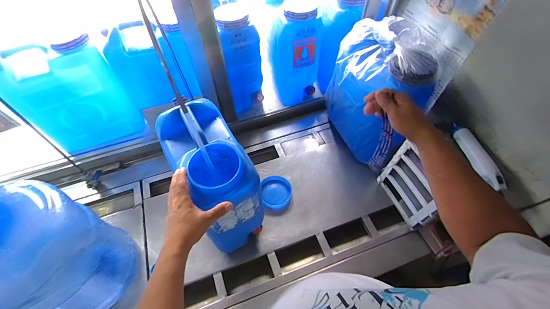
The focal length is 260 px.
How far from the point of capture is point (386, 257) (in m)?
0.81

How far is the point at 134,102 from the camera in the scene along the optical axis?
928 millimetres

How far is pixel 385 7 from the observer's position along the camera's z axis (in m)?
0.88

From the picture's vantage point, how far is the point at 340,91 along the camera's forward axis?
33.72 inches

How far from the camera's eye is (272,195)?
0.91m

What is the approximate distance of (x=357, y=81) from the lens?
0.75 m

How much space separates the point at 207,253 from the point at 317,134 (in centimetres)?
60.9

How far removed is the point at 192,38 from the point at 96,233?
22.07 inches

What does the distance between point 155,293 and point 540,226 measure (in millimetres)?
821

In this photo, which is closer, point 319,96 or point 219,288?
point 219,288

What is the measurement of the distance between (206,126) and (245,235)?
35.1 centimetres

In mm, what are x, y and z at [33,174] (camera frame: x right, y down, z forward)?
(-914, 76, 970)

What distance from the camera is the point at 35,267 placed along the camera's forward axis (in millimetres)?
529

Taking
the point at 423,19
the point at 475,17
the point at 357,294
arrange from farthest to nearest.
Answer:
the point at 423,19
the point at 475,17
the point at 357,294

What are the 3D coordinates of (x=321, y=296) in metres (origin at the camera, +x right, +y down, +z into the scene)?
(0.070, 0.211, 0.383)

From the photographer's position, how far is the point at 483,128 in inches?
26.14

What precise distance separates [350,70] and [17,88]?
3.267ft

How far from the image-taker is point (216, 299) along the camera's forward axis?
0.74m

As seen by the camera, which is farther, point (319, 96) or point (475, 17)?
point (319, 96)

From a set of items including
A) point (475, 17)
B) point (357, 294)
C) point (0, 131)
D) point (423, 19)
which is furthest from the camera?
point (0, 131)

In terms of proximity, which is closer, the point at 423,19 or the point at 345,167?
the point at 423,19

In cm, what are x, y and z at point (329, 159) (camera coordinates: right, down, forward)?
(21.2, 1.9, 99.4)

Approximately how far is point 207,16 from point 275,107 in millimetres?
557
